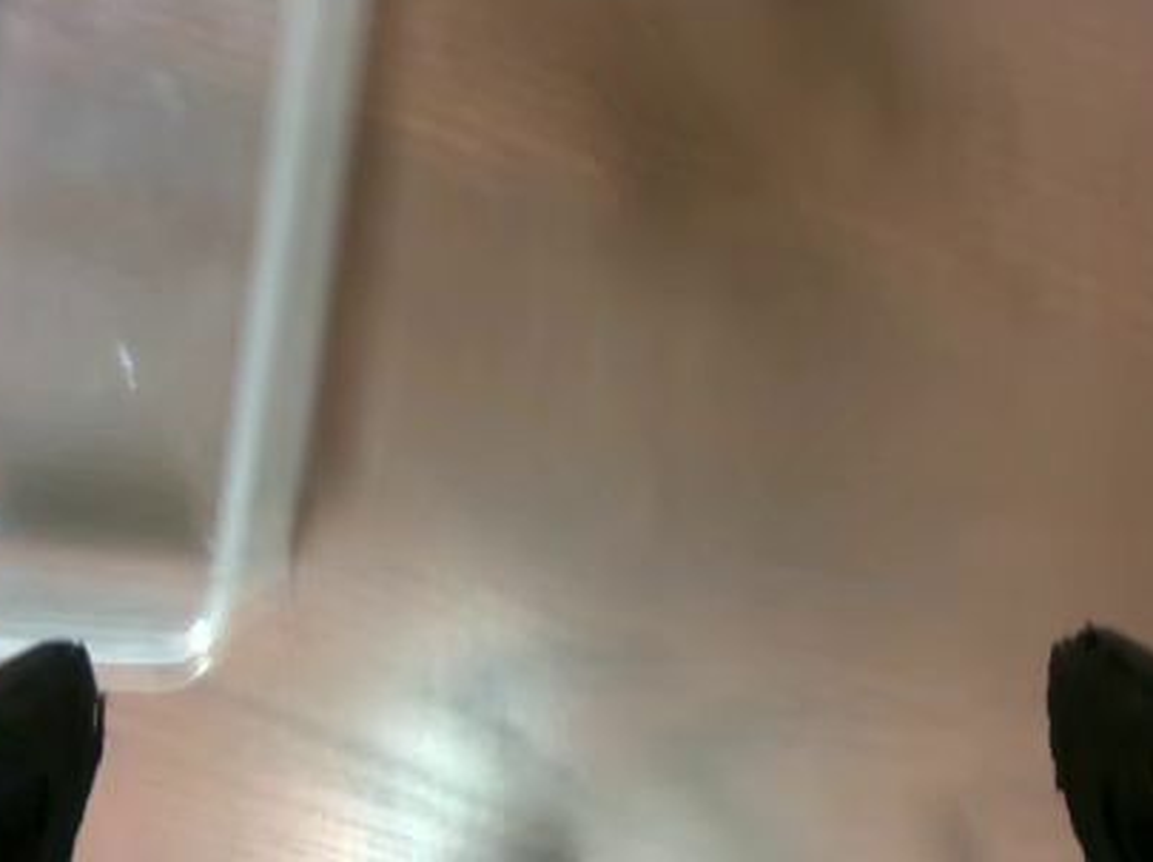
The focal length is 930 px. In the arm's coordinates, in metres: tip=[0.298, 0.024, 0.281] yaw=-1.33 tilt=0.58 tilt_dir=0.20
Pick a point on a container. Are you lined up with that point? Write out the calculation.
Container: pixel (21, 137)
Going straight down, the gripper lands at: (580, 521)
Offset right in the picture: about -0.249 m
Offset up in the picture: about 0.163 m
Picture right, in the arm's axes = (cos(yaw), sin(yaw)) = (cos(-1.33), sin(-1.33)) = (0.238, -0.971)
Picture up, in the arm's axes = (-sin(yaw), cos(yaw)) = (0.971, 0.238)
Move = offset right * picture right + offset up * picture up = -0.249 * (0.238, -0.971) + 0.163 * (0.971, 0.238) = (0.099, 0.281) m
New position = tip + move = (0.298, 0.024) + (0.099, 0.281) = (0.397, 0.305) m
Length of the move = sqrt(0.099^2 + 0.281^2) = 0.298 m
Lined up (within 0.02 m)? 0.298 >= 0.02, so no
